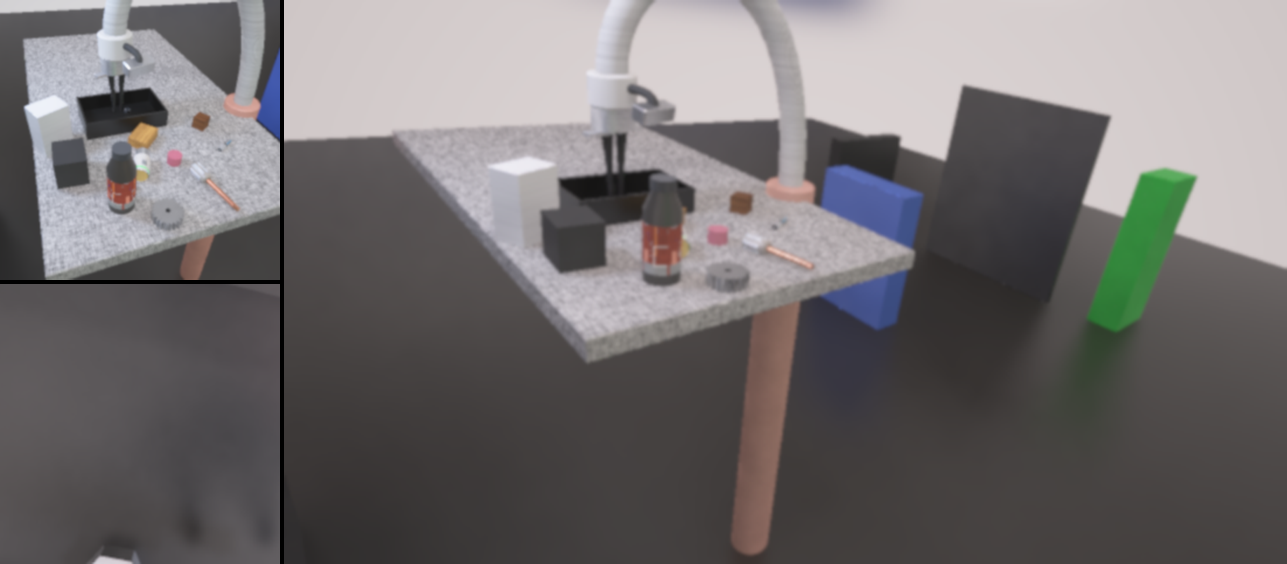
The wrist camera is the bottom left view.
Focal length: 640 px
How far would I have to move to get from the tray seen at x=159, y=435 to the point at x=273, y=317 in a straight line?
Answer:
1.5 inches
Depth estimate for the tray seen at x=159, y=435, please.
Answer:
5.9 inches
Work out how far the point at x=84, y=454 is from the point at x=205, y=318.
Answer:
1.7 inches
How much distance lies between the point at x=86, y=438 and the point at x=86, y=358, point to point?
Answer:
0.7 inches
How far off is the point at x=131, y=502 from the point at x=212, y=465?
Answer:
0.8 inches
